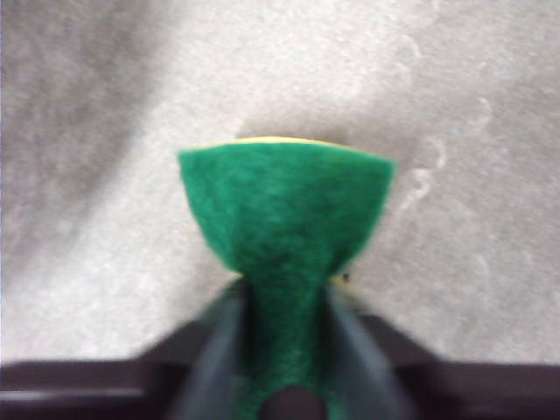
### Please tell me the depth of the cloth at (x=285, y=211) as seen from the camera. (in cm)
It's roughly 12.4 centimeters from the lens.

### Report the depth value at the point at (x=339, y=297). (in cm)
11.2 centimeters from the camera.

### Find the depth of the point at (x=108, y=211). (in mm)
About 152 millimeters.

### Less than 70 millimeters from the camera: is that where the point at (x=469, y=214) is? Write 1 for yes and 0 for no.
0

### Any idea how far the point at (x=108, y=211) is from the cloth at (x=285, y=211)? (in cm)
I'd say 7.3 centimeters.

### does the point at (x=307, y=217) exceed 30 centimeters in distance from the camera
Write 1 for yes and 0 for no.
0

